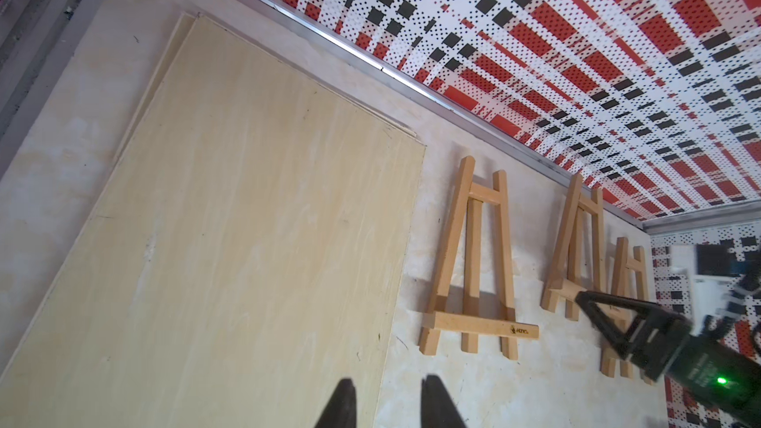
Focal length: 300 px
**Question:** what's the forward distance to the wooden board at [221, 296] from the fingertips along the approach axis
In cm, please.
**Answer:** 16.8 centimetres

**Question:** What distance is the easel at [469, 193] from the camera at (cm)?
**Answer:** 45.3 centimetres

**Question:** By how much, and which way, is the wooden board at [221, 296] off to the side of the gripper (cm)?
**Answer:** Left: 16.1 centimetres

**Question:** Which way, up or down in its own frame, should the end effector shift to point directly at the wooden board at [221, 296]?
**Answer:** Down

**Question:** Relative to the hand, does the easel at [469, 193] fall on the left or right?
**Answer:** Right

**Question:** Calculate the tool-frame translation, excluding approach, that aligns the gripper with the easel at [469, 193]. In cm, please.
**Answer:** Right: 12.5 centimetres, down: 7.7 centimetres

